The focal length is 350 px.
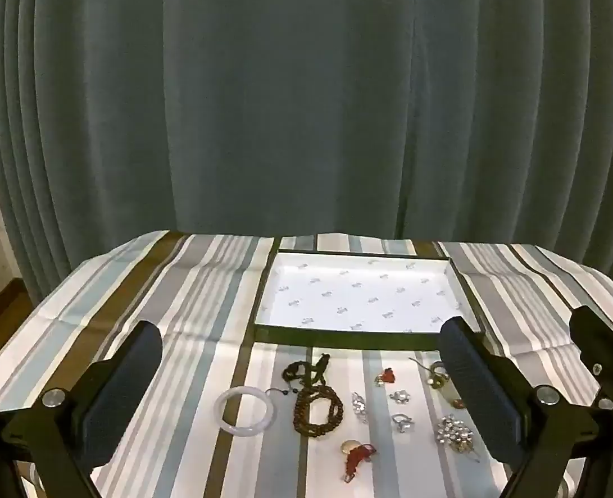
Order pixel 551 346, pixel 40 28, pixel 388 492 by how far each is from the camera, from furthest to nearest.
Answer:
pixel 40 28 > pixel 551 346 > pixel 388 492

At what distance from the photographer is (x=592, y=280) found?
57.5 centimetres

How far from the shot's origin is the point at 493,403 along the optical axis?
73 mm

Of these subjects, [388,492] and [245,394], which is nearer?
[388,492]

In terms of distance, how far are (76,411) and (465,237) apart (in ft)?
3.781

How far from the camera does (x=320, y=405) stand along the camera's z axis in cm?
37.8

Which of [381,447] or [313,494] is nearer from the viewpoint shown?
[313,494]

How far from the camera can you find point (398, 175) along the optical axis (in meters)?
0.911

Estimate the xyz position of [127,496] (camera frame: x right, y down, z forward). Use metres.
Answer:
(-0.177, 0.253, 0.243)

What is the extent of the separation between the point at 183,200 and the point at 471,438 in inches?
36.76

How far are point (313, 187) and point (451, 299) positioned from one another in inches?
20.39

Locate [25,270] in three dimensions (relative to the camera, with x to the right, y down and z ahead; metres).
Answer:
(-1.040, 0.099, 0.960)

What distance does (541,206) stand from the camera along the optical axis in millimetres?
976

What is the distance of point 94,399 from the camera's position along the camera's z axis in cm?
6.8

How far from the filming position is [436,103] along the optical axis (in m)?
0.815

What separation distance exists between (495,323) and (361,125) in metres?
0.593

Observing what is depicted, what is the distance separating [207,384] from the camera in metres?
0.397

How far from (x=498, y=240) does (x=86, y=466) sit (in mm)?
1207

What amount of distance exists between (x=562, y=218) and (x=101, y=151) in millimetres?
1536

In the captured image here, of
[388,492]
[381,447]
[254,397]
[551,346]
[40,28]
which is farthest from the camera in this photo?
[40,28]

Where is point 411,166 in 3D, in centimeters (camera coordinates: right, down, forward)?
(29.2, -22.7, 90.8)

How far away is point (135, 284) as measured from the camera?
571 mm

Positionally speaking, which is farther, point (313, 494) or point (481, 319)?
point (481, 319)
